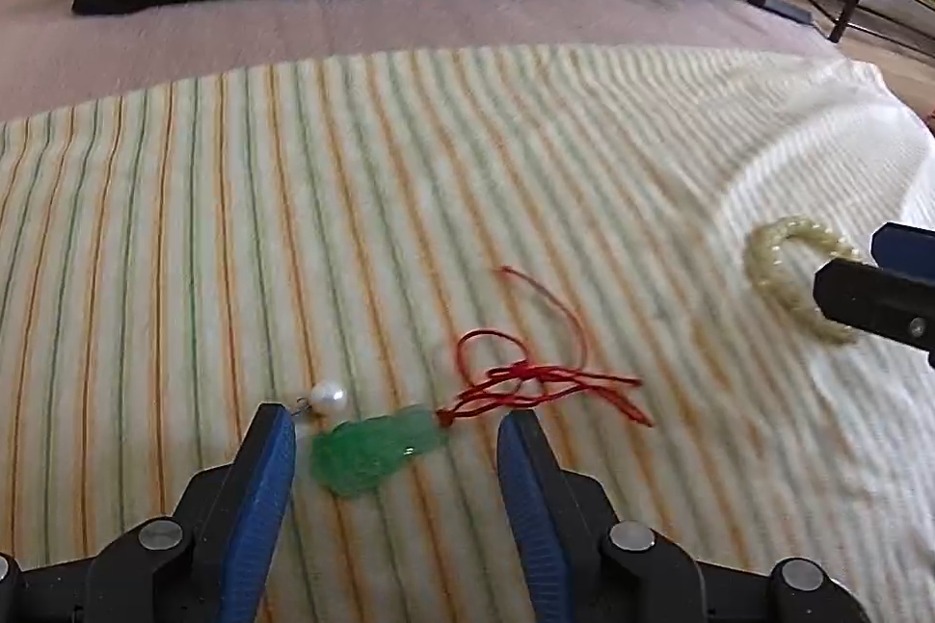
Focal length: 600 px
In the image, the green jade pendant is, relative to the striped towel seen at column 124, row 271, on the right.
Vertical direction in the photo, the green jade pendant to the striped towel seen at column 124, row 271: up.
